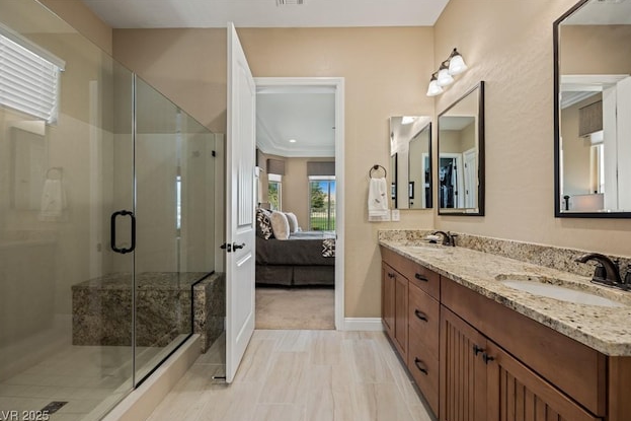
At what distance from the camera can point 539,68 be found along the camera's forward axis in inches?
55.9

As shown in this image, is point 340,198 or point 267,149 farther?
point 267,149

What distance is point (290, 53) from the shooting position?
2.69 m

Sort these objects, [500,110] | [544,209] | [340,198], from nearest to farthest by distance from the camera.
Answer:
[544,209]
[500,110]
[340,198]

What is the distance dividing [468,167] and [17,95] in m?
2.99

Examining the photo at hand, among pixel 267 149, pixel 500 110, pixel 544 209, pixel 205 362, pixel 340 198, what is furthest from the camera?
pixel 267 149

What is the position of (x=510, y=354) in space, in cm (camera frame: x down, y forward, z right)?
(45, 88, 61)

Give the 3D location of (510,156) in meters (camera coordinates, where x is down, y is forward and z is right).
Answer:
(-0.31, 1.65, 1.13)

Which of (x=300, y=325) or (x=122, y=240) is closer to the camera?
(x=122, y=240)

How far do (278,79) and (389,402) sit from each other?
2663mm

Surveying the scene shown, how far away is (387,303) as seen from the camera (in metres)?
2.43

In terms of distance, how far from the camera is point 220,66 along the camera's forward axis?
2704 mm

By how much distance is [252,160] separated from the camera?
255 cm

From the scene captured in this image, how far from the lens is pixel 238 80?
6.50 feet

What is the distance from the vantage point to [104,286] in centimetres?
213

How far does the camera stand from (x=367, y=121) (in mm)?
2676

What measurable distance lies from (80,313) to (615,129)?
3148mm

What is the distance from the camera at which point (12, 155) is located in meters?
1.68

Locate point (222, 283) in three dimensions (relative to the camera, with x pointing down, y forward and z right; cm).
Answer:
(66, 258, -84)

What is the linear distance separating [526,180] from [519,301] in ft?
3.21

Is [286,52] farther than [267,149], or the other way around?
[267,149]

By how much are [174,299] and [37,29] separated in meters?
1.95

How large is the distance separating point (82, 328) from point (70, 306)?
175 mm
